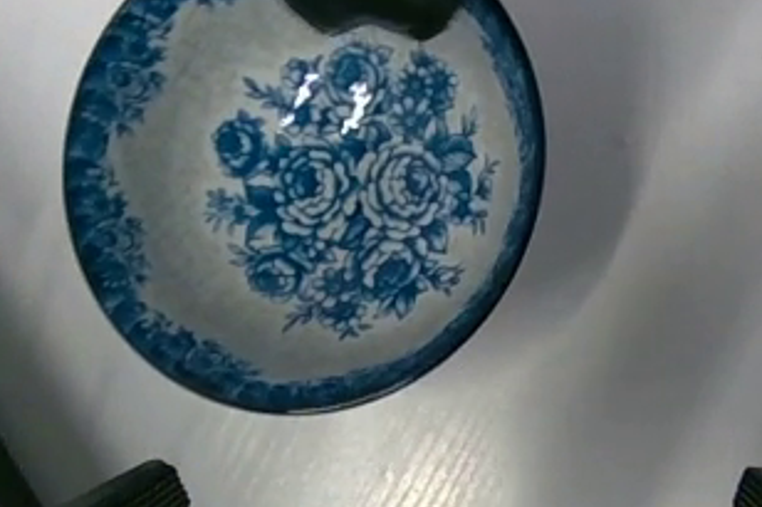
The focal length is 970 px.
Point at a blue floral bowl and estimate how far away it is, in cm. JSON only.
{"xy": [303, 204], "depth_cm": 27.3}
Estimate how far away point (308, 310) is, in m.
0.265
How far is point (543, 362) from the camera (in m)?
0.270
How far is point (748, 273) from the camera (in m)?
0.260
